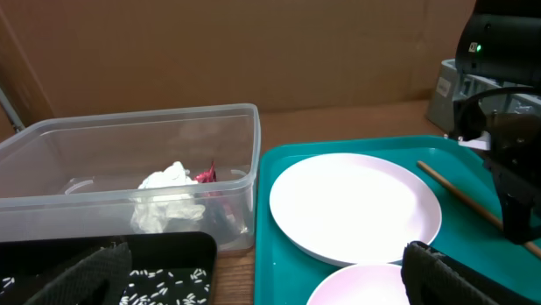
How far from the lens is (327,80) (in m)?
0.59

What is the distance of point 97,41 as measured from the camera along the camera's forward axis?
0.56 metres

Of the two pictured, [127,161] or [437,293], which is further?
[127,161]

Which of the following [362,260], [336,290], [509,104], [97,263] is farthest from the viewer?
[509,104]

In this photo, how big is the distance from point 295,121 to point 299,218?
28.1 cm

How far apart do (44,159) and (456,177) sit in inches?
22.38

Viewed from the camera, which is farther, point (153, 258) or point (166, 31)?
point (166, 31)

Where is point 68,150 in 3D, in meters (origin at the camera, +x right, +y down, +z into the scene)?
(-0.301, -0.003, 0.418)

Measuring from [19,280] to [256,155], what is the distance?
10.74 inches

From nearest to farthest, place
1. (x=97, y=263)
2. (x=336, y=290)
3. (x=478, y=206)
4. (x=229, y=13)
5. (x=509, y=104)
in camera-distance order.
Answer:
(x=97, y=263)
(x=336, y=290)
(x=478, y=206)
(x=509, y=104)
(x=229, y=13)

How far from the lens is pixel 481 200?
1.108 feet

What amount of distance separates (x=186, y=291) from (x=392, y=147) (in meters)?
0.35

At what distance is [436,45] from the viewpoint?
55.9 cm

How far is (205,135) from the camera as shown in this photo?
412 millimetres

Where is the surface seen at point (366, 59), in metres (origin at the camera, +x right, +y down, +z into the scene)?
(0.192, -0.187, 0.569)

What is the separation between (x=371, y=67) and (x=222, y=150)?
0.36 metres

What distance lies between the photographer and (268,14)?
1.723 ft

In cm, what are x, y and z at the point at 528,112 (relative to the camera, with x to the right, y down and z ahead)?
(31.5, -4.9, 34.7)

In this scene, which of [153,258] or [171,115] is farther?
[171,115]

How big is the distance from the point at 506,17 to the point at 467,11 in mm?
406

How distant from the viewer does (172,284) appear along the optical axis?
0.884 feet

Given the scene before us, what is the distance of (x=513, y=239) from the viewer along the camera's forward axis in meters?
0.28

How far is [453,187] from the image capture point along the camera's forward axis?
0.35 meters
